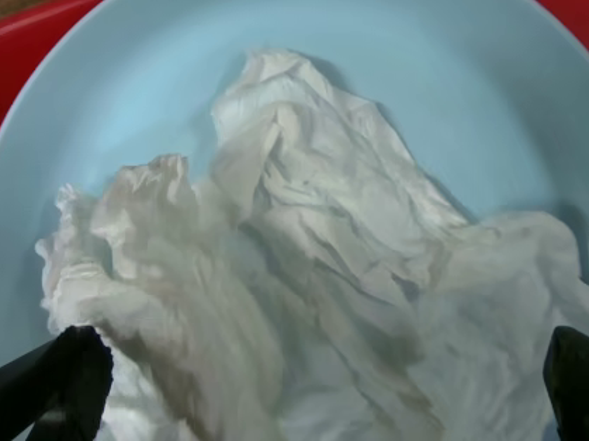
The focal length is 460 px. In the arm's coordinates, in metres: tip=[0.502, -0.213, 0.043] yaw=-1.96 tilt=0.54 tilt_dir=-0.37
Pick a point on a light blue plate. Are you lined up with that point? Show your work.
Light blue plate: at (468, 62)
Going straight down, the gripper lands at: (326, 316)
Gap right in the image: about 0.042 m
Gap up in the image: about 0.076 m
Image right, in the arm's axes = (cos(yaw), sin(yaw)) = (cos(-1.96), sin(-1.96)) = (-0.379, -0.925)
Image up, in the arm's axes = (-sin(yaw), cos(yaw)) = (0.925, -0.379)
Move = gap right * image right + gap up * image up = 0.042 * (-0.379, -0.925) + 0.076 * (0.925, -0.379) = (0.054, -0.068) m
Target = tip + move = (0.502, -0.213) + (0.054, -0.068) = (0.556, -0.281) m
Distance to move = sqrt(0.054^2 + (-0.068)^2) = 0.087 m
Lined up (within 0.02 m)? 0.087 >= 0.02, so no
